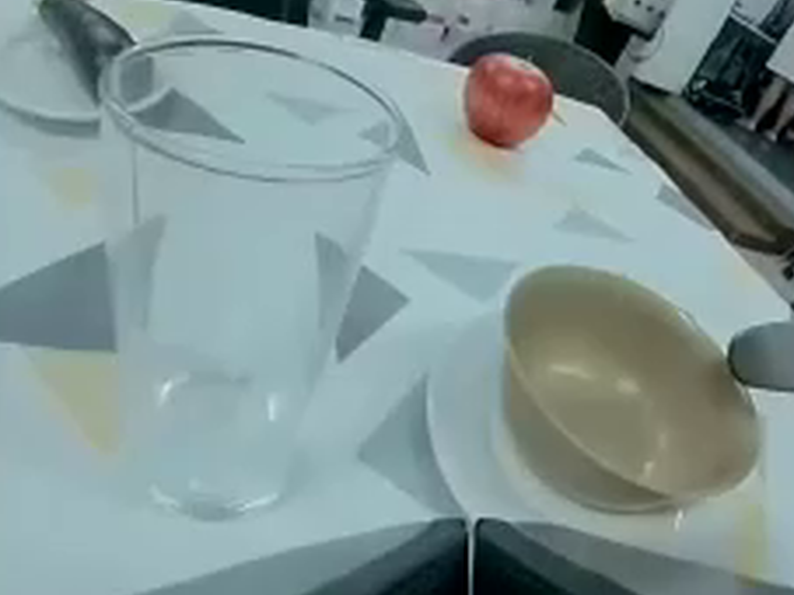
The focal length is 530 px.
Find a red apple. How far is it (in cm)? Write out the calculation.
Location: (508, 99)
Edges: (510, 57), (510, 148)
Size in pixels = 148 - 57 = 91 px
Real size ~ 7.7 cm
Distance = focal length * real size / size in pixels = 530 * 7.7 / 91 = 44.8 cm
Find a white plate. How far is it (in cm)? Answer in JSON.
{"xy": [466, 428], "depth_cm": 20.3}
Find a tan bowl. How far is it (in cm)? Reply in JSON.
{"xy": [620, 383], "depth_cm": 24.3}
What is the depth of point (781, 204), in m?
2.843
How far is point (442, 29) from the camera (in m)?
3.350
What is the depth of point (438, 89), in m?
0.518
